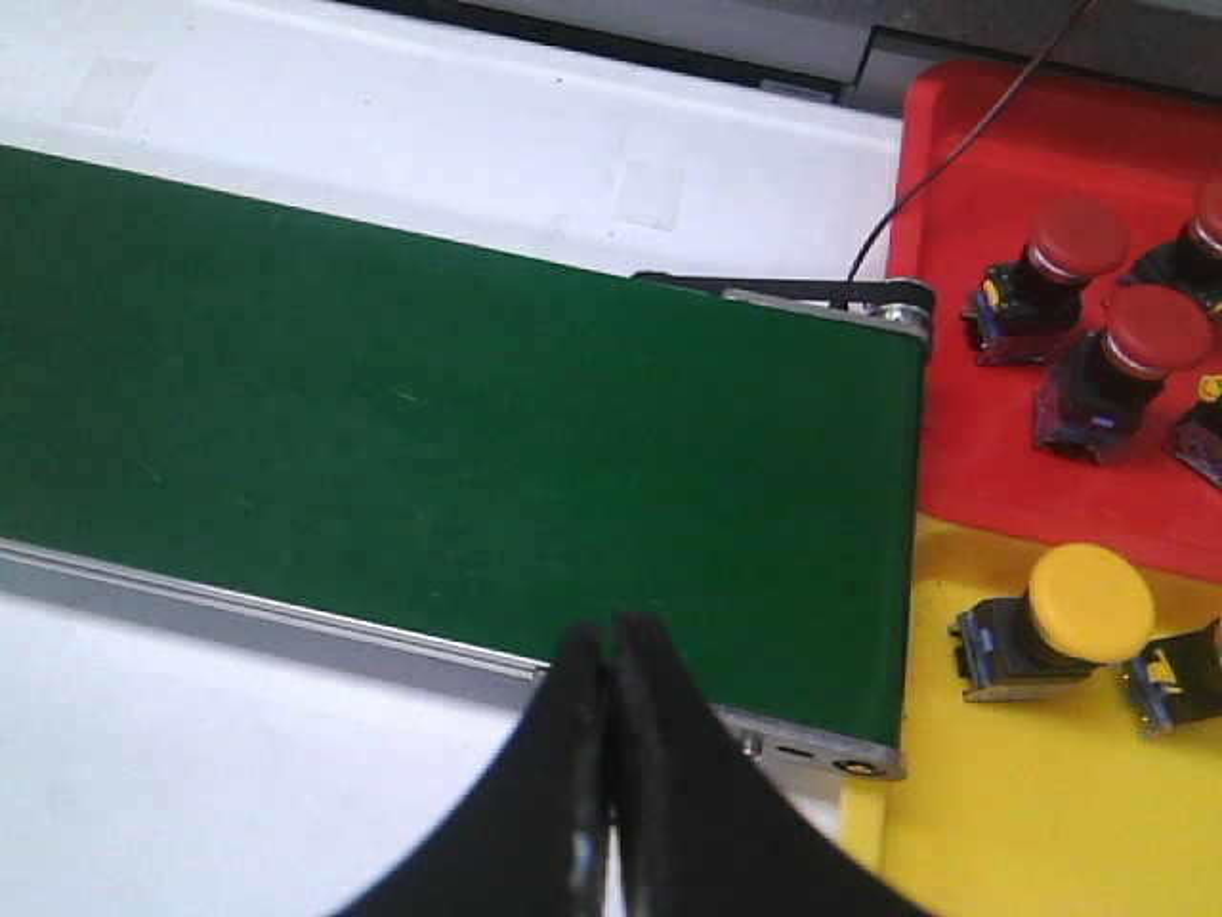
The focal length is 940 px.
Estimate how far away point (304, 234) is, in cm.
35.5
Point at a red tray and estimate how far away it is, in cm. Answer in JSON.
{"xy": [974, 461], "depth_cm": 39.9}
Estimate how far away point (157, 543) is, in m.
0.296
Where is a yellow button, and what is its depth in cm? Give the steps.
Location: (1087, 602)
Edges: (1030, 603), (1154, 603)
Size in the image = 1154 - 1030 = 124 px
Actual size ≈ 3.8 cm
Distance from the camera = focal length * actual size / size in the image = 940 * 3.8 / 124 = 28.8 cm
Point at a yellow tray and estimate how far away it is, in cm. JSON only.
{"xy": [993, 805], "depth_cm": 33.7}
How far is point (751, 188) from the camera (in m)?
0.471
